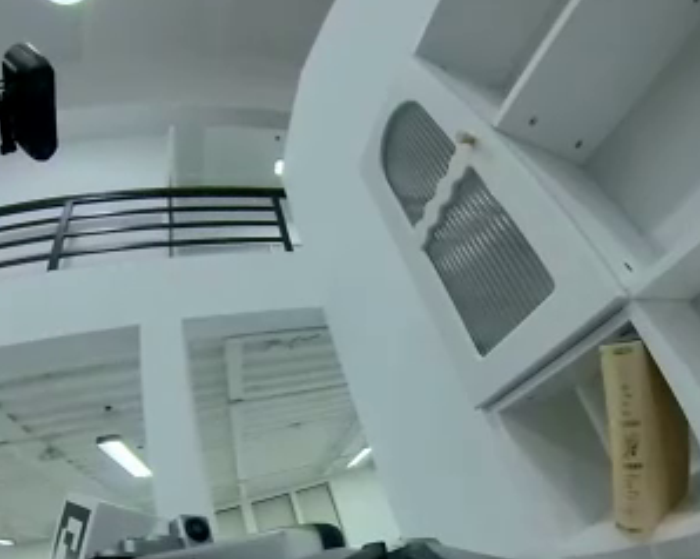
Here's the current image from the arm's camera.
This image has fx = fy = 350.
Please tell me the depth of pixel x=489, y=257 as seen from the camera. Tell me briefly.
517 mm from the camera.
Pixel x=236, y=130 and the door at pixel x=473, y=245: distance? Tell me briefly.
Roughly 4009 mm in a straight line.
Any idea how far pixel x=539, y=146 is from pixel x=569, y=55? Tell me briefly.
That's roughly 158 mm.
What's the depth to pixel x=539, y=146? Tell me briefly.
It's about 550 mm away.
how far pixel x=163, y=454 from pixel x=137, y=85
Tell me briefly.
Around 3711 mm.
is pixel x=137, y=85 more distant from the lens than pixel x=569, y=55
yes
